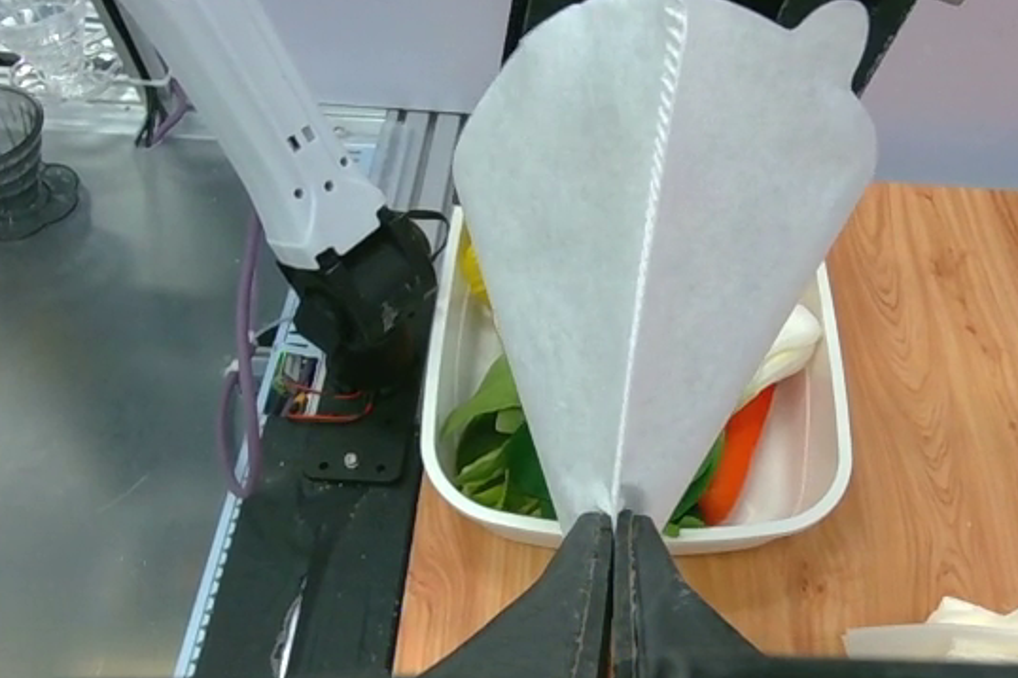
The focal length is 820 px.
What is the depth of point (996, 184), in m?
0.826
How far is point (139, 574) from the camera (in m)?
0.529
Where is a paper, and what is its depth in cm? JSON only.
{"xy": [665, 152], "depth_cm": 13.2}
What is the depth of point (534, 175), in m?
0.142
